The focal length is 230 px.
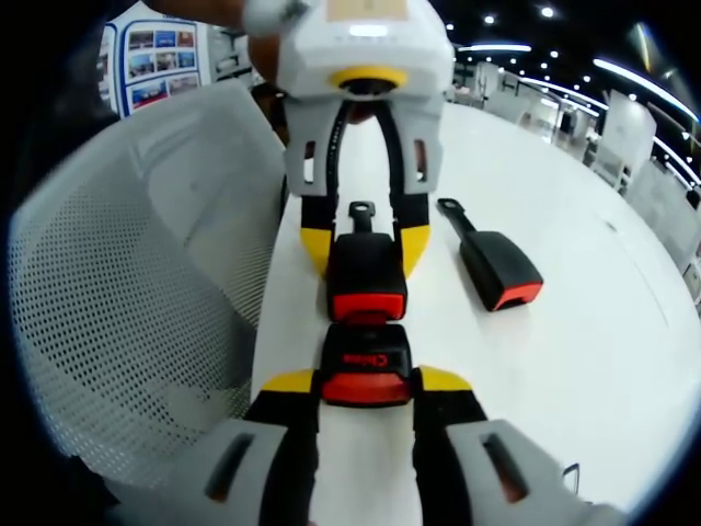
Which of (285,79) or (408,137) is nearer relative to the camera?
(285,79)

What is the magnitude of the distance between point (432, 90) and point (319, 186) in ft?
0.281

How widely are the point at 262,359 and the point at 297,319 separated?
3.9 cm

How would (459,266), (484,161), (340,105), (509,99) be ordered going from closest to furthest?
(340,105) < (459,266) < (484,161) < (509,99)

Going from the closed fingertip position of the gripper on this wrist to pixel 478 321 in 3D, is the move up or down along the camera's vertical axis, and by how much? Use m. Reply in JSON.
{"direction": "up", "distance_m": 0.023}

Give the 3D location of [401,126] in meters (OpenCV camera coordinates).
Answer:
(0.025, -0.082, 0.114)

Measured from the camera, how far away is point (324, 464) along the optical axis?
93 millimetres

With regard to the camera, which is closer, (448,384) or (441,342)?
(448,384)

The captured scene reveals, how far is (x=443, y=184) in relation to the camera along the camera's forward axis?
298 mm

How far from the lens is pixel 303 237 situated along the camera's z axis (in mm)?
149

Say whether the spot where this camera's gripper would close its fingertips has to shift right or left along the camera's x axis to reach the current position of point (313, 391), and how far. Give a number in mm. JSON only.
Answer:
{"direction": "left", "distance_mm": 22}

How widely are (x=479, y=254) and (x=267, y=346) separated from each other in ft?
0.557

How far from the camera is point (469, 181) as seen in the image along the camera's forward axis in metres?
0.312

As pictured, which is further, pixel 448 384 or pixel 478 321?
pixel 478 321

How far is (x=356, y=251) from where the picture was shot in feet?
0.534

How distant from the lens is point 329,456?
9.6 cm

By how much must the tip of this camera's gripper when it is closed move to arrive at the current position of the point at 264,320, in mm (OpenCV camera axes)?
(-73, -24, 33)

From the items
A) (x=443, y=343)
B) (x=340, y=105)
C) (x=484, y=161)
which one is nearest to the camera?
(x=340, y=105)

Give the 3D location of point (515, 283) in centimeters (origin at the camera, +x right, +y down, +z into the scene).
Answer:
(10.9, 1.0, 13.5)

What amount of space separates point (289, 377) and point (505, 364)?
13.7 cm

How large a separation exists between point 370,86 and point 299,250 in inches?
6.25

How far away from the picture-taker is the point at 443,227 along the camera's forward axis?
0.747ft

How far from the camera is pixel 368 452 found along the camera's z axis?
9.8cm

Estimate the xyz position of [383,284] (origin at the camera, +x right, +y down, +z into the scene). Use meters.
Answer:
(0.016, 0.009, 0.139)

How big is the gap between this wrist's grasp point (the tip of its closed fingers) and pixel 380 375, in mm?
25

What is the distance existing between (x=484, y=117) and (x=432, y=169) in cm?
131.5

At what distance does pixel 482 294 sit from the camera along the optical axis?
6.25 inches
